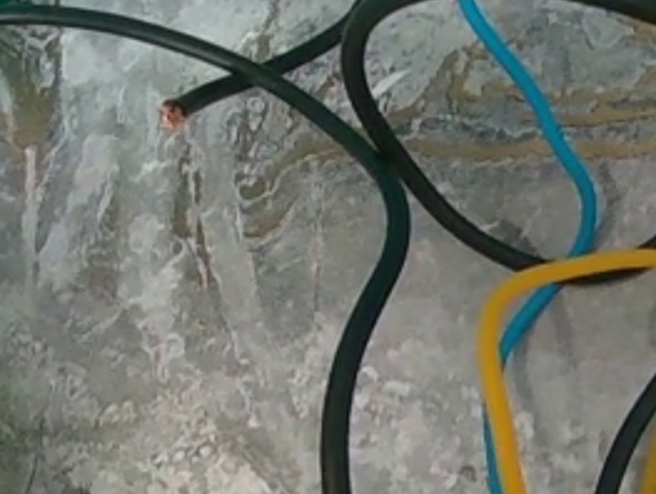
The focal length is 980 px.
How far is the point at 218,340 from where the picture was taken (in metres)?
0.15

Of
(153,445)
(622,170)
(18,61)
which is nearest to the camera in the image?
(622,170)

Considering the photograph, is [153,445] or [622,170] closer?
[622,170]

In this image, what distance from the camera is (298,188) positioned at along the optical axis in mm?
143

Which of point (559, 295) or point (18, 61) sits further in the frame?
point (18, 61)

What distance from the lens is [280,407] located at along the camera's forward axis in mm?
140

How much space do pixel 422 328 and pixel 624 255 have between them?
0.098 feet

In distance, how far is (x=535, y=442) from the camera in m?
0.12

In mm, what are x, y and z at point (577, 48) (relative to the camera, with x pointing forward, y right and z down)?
(124, 32, -26)

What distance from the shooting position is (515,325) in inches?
4.83

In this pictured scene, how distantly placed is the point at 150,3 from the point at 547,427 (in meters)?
0.09

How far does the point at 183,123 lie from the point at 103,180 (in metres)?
0.02

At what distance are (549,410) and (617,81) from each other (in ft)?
0.14

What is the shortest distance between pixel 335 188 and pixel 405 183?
0.040ft

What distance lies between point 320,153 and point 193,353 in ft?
0.12

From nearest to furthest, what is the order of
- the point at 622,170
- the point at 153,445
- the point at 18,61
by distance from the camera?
the point at 622,170 < the point at 153,445 < the point at 18,61

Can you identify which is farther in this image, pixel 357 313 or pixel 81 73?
pixel 81 73

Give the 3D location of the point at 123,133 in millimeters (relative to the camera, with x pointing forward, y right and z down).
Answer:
(160, -31, -17)

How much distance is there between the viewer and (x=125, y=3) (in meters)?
0.16

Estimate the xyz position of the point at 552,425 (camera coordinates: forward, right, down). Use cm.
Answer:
(11.9, 2.8, 2.2)

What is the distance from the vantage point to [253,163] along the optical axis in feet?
0.48

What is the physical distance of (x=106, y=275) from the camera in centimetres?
15.9

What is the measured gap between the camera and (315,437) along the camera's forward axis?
13.7 centimetres
